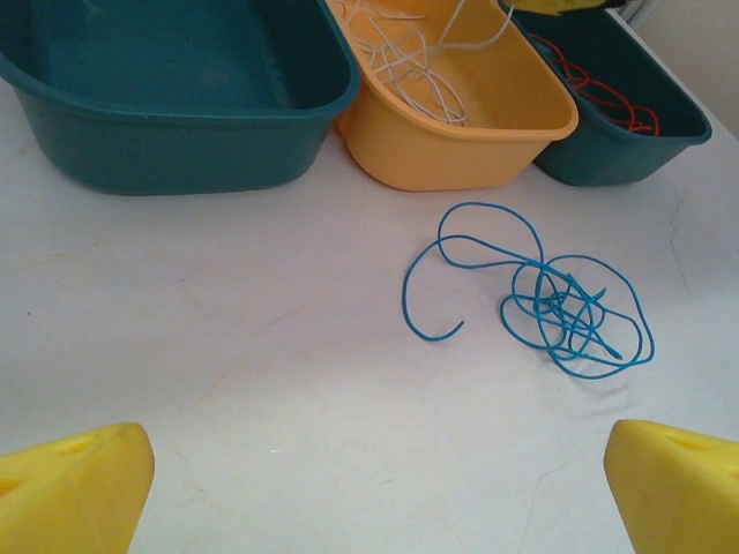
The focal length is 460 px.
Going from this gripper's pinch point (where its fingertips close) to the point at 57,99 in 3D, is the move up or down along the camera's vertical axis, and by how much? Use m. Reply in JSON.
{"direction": "up", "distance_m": 0.100}

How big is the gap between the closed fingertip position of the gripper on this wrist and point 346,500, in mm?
110

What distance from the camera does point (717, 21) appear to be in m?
0.636

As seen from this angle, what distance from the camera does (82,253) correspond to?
204 mm

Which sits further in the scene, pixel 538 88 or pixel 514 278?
pixel 538 88

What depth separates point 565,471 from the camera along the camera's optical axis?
0.751 feet

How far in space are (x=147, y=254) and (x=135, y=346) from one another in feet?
0.156

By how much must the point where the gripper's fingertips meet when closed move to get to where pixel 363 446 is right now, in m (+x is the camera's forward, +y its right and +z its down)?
(0.108, -0.005, 0.040)

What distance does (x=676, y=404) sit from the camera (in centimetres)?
28.1

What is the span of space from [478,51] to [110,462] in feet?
1.297

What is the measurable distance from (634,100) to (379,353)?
0.383 m

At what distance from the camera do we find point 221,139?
20.3cm

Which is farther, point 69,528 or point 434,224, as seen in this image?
point 434,224

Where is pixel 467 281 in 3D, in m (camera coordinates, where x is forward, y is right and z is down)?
(0.277, 0.059, 0.003)

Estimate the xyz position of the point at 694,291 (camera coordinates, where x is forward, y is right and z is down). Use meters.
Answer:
(0.356, 0.257, 0.012)

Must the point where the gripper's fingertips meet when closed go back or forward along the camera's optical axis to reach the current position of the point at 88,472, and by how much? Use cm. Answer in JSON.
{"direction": "back", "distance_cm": 1.8}

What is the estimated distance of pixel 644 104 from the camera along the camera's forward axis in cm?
42.4

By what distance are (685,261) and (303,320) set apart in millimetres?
334

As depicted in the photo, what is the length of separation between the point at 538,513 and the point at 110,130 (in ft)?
0.829

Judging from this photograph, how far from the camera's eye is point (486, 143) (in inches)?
10.39

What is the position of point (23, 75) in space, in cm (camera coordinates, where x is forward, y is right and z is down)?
(16.5, -12.7, -7.4)

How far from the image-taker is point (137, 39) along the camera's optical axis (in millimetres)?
289

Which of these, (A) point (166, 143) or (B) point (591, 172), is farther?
(B) point (591, 172)

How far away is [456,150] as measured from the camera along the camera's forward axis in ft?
0.860

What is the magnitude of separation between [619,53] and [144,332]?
0.487 m

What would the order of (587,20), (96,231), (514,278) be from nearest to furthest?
(96,231) → (514,278) → (587,20)

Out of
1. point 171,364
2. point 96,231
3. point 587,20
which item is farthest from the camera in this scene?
point 587,20
